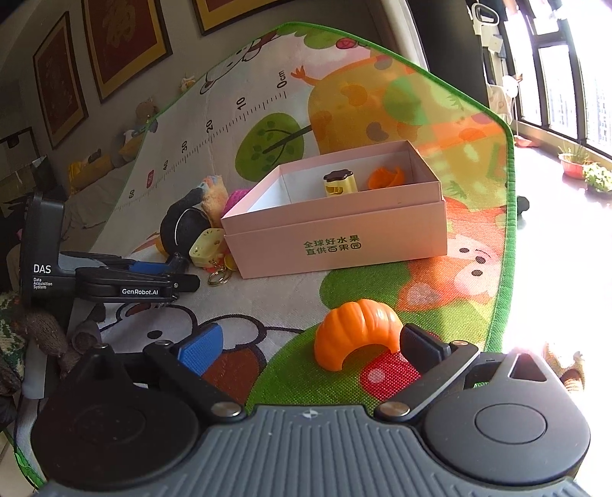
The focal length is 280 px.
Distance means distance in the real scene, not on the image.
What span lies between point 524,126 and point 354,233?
3.408 meters

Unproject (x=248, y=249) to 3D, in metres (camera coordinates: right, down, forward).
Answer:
(-0.057, -0.007, 0.260)

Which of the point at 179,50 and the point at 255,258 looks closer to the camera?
the point at 255,258

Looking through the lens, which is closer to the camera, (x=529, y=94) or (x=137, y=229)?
(x=137, y=229)

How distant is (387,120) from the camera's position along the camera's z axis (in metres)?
0.423

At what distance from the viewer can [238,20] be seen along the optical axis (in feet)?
3.303

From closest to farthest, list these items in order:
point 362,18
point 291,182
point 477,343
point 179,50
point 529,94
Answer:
1. point 477,343
2. point 291,182
3. point 362,18
4. point 179,50
5. point 529,94

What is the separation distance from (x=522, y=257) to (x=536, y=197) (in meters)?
1.683

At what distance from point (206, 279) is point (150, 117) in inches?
58.93

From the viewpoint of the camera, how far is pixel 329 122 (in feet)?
1.497

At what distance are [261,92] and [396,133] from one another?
29.6cm

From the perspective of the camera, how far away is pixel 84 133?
145.2cm

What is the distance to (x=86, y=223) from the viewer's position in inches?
59.52

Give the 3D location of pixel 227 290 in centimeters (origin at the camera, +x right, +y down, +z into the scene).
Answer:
(-8.2, 3.4, 27.5)

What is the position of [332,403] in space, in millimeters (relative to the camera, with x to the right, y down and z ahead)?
(12, 81, 143)

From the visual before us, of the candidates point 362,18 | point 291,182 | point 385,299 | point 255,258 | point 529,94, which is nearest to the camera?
point 385,299

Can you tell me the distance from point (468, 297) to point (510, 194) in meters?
0.197

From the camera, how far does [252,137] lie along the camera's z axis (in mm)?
529

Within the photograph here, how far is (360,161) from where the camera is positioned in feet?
1.247

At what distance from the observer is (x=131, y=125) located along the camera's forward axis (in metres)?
1.362

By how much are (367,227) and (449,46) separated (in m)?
0.981

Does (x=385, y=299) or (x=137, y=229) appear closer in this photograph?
(x=385, y=299)

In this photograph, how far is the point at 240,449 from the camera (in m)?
0.044
